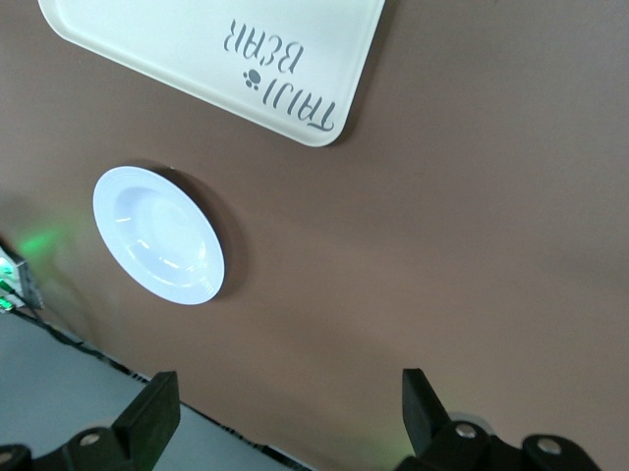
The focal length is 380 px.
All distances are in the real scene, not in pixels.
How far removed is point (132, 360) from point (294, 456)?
404 millimetres

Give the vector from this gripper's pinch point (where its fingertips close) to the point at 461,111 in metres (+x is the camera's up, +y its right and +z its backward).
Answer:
(0.168, 0.135, -0.162)

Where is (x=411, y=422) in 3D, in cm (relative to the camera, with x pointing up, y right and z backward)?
(-6.7, 3.4, -13.6)

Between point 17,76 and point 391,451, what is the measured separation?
0.79 m

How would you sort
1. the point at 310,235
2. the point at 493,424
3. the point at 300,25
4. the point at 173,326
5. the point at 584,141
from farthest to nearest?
the point at 173,326
the point at 493,424
the point at 310,235
the point at 300,25
the point at 584,141

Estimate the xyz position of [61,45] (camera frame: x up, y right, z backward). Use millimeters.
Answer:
(235, -313, -462)

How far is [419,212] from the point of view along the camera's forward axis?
38.8cm

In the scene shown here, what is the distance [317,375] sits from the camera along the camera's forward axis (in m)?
0.59

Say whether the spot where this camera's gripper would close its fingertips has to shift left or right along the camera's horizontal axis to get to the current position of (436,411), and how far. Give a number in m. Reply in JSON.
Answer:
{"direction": "right", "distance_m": 0.048}

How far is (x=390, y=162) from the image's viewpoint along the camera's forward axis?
0.37 m

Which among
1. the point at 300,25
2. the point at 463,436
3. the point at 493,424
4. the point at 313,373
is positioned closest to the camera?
the point at 463,436

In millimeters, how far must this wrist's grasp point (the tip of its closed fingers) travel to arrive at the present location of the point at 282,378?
504

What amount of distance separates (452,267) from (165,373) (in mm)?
331

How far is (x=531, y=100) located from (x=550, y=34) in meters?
0.05

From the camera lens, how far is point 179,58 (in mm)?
404

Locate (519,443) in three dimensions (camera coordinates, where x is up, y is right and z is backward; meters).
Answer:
(-0.271, 0.266, -0.495)

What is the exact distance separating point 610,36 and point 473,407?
0.43m

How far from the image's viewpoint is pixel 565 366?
0.41 m

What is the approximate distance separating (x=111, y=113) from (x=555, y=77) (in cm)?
49.0

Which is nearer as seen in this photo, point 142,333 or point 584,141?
point 584,141

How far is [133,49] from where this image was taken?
0.42 m

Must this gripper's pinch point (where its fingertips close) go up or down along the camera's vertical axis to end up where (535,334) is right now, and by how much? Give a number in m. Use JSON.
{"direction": "down", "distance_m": 0.045}

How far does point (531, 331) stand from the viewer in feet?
1.33

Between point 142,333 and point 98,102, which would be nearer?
point 98,102

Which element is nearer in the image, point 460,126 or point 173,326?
point 460,126

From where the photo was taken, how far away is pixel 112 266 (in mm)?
667

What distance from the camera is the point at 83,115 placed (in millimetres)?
508
